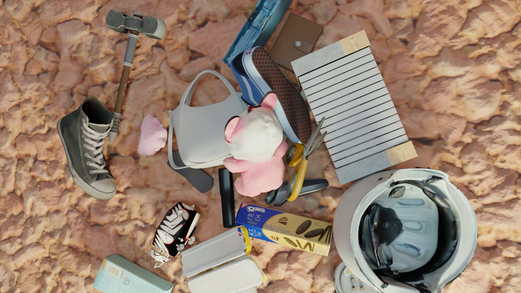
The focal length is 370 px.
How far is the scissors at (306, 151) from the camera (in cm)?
72.0
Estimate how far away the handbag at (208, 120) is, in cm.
83.8
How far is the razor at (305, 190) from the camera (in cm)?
81.7
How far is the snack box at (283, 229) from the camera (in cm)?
79.9
